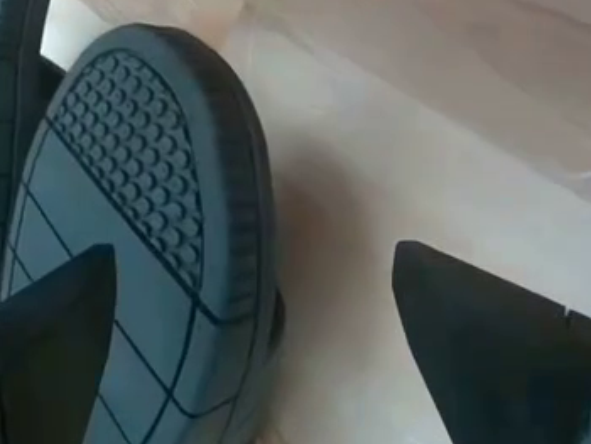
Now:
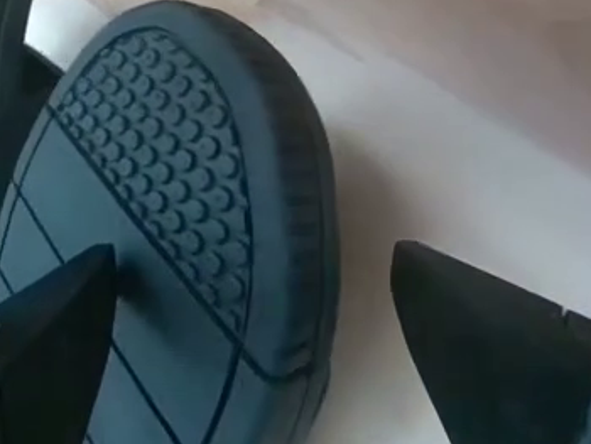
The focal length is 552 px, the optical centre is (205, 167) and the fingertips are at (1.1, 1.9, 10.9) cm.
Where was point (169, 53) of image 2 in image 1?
[136, 69]
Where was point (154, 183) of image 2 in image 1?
[129, 176]
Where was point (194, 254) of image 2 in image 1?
[160, 230]
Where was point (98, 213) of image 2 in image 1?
[89, 203]
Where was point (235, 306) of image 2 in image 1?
[191, 268]
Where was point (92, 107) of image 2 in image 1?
[79, 116]
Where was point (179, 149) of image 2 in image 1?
[146, 147]
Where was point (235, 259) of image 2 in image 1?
[190, 232]
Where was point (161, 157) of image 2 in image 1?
[133, 155]
